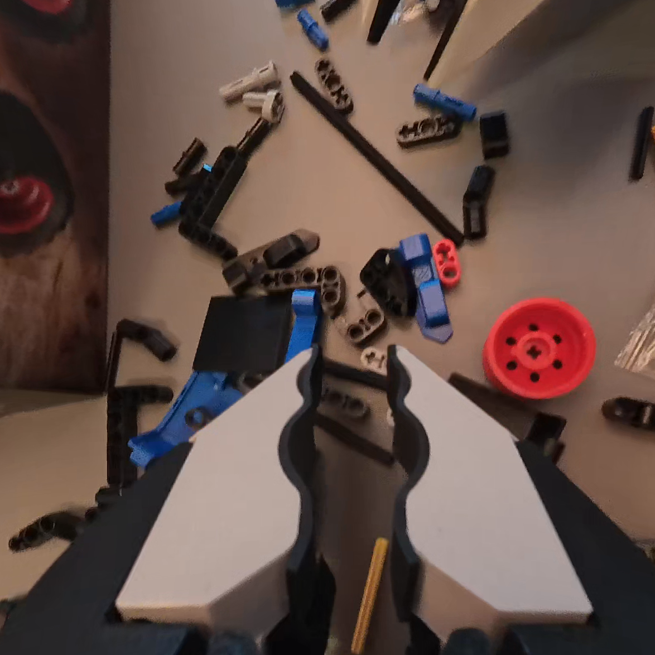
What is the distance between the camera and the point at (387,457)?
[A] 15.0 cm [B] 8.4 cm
[A] 15.0 cm

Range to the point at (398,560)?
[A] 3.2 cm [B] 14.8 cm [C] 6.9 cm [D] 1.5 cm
[C] 6.9 cm

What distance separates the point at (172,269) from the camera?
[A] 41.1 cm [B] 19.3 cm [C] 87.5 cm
[B] 19.3 cm

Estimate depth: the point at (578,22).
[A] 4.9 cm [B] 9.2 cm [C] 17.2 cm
[C] 17.2 cm

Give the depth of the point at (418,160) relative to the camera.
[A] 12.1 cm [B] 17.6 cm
[B] 17.6 cm

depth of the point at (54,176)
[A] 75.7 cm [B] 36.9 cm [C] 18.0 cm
[C] 18.0 cm

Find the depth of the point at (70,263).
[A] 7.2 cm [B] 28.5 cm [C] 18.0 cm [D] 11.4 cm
[C] 18.0 cm

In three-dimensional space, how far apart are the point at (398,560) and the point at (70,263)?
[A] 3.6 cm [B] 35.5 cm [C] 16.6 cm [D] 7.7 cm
[C] 16.6 cm

